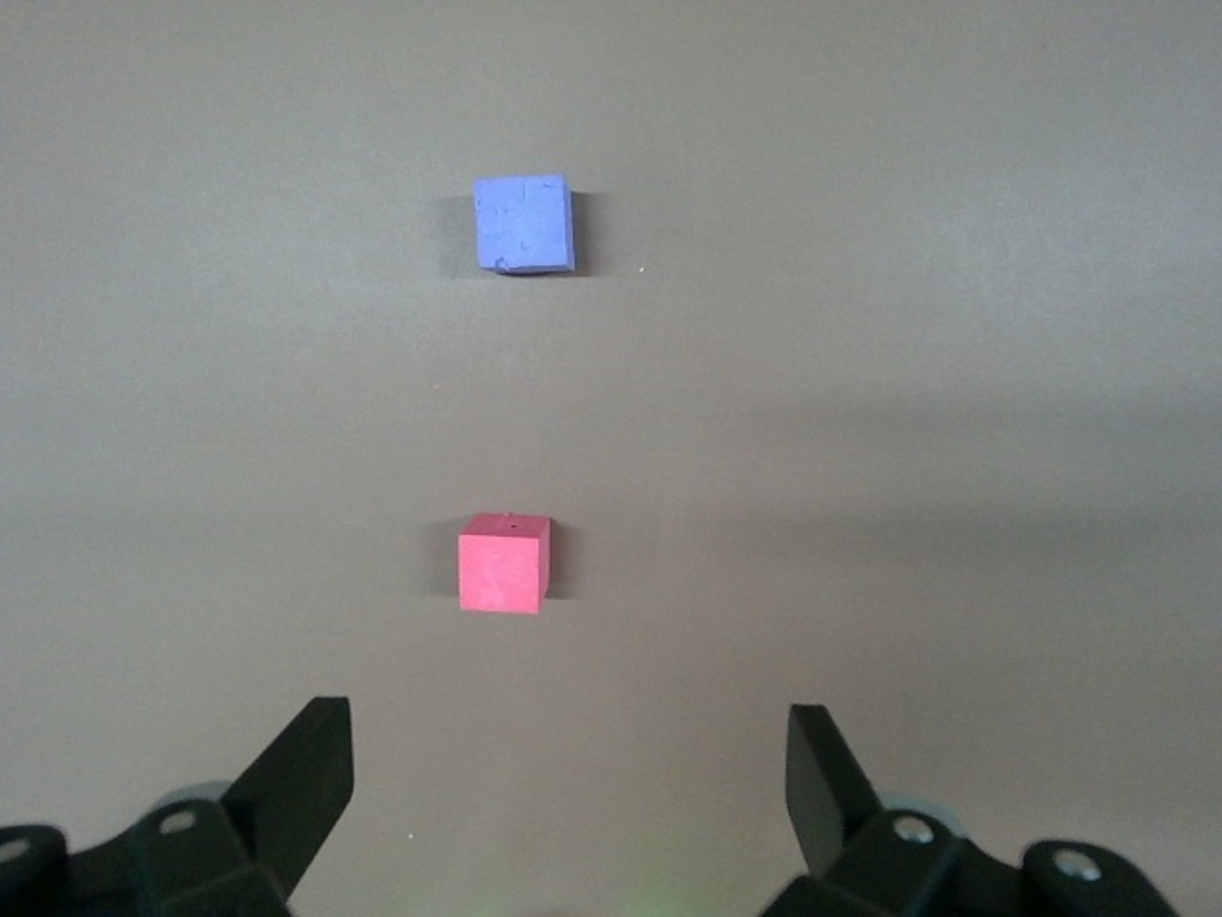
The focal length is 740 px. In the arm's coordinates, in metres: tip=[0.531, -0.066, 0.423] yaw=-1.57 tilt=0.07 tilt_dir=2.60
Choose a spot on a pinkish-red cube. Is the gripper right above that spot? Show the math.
Pinkish-red cube: at (503, 545)
Going straight down, the gripper lands at: (625, 462)
Offset right in the picture ≈ -0.089 m
Offset up in the picture ≈ -0.051 m
Picture right, in the arm's axes = (cos(yaw), sin(yaw)) = (cos(-1.57), sin(-1.57)) = (0.001, -1.000)
Picture up, in the arm's axes = (-sin(yaw), cos(yaw)) = (1.000, 0.001)
Move = offset right × picture right + offset up × picture up = -0.089 × (0.001, -1.000) + (-0.051) × (1.000, 0.001) = (-0.051, 0.089) m
Goal = tip + move = (0.531, -0.066) + (-0.051, 0.089) = (0.480, 0.023) m
Length of the move = √((-0.051)² + 0.089²) = 0.103 m
Lined up (within 0.02 m)? 0.103 ≥ 0.02, so no
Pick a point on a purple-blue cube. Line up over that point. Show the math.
Purple-blue cube: at (524, 211)
Going straight down, the gripper lands at: (625, 462)
Offset right in the picture ≈ -0.062 m
Offset up in the picture ≈ 0.183 m
Picture right, in the arm's axes = (cos(yaw), sin(yaw)) = (cos(-1.57), sin(-1.57)) = (0.001, -1.000)
Picture up, in the arm's axes = (-sin(yaw), cos(yaw)) = (1.000, 0.001)
Move = offset right × picture right + offset up × picture up = -0.062 × (0.001, -1.000) + 0.183 × (1.000, 0.001) = (0.183, 0.062) m
Goal = tip + move = (0.531, -0.066) + (0.183, 0.062) = (0.714, -0.004) m
Length of the move = √(0.183² + 0.062²) = 0.193 m
Lined up before moving (within 0.02 m)? 0.193 ≥ 0.02, so no
